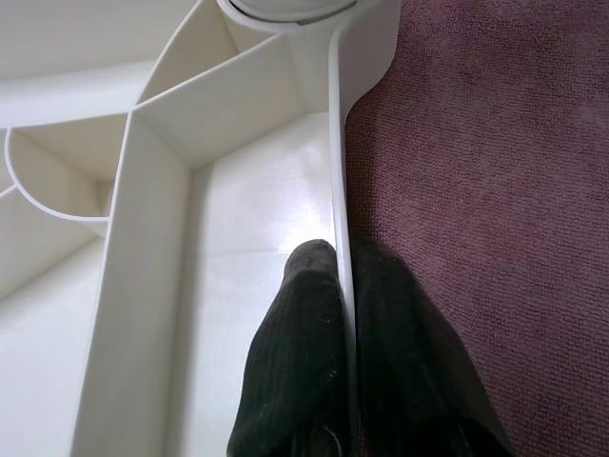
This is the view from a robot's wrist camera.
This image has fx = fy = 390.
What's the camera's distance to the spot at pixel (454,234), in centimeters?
Approximately 12.5 centimeters.
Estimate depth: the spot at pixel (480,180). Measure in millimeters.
Approximately 132 millimeters.
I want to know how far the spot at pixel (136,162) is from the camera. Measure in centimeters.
Approximately 12.9 centimeters.
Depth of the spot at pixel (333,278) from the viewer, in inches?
Approximately 2.9 inches.
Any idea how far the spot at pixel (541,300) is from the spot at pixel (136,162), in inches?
Approximately 5.2 inches.
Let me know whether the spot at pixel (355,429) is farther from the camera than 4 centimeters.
Yes.
